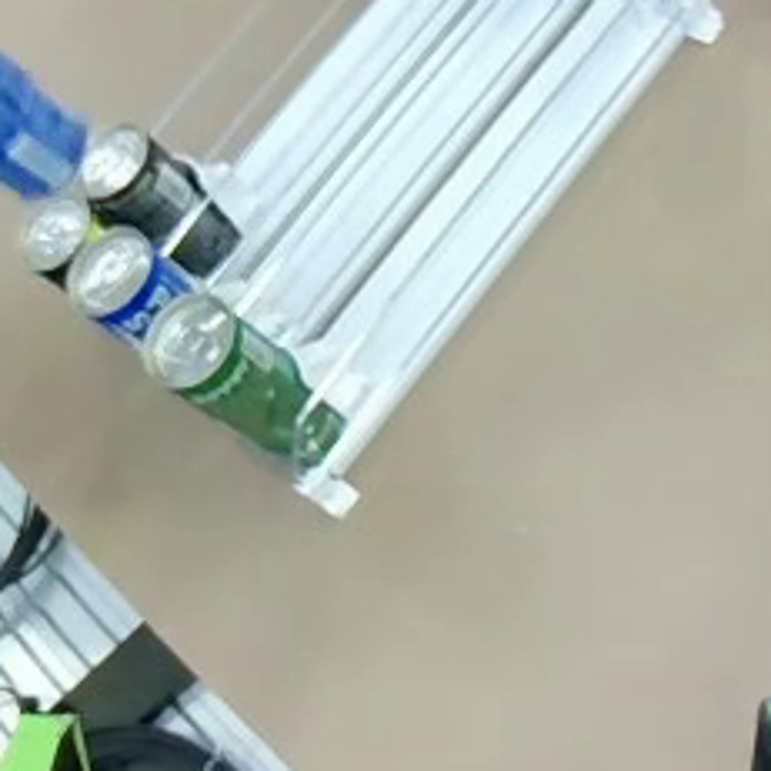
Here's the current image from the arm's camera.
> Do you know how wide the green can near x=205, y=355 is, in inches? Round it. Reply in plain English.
The width across the green can near x=205, y=355 works out to 2 inches.
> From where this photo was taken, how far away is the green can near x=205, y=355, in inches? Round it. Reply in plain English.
The distance from the camera to the green can near x=205, y=355 is 23 inches.
